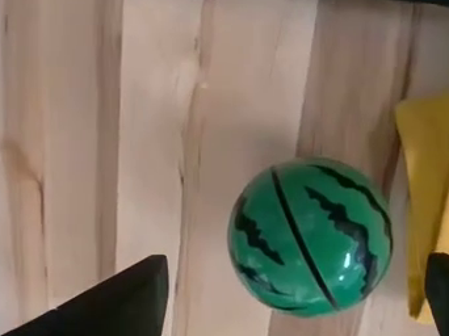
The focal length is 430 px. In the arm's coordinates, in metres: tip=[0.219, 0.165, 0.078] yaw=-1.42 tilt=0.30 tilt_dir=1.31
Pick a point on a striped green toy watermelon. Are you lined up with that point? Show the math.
Striped green toy watermelon: at (310, 242)
Where the gripper would land: (321, 236)
Gap right in the image ≈ -0.003 m
Gap up in the image ≈ -0.002 m
Image right, in the arm's axes = (cos(yaw), sin(yaw)) = (cos(-1.42), sin(-1.42)) = (0.150, -0.989)
Image up, in the arm's axes = (-sin(yaw), cos(yaw)) = (0.989, 0.150)
Move = gap right × image right + gap up × image up = -0.003 × (0.150, -0.989) + (-0.002) × (0.989, 0.150) = (-0.002, 0.003) m
New position = tip + move = (0.219, 0.165) + (-0.002, 0.003) = (0.217, 0.168) m
Distance to move = √((-0.002)² + 0.003²) = 0.004 m
Lined up (within 0.02 m)? 0.004 < 0.02, so yes
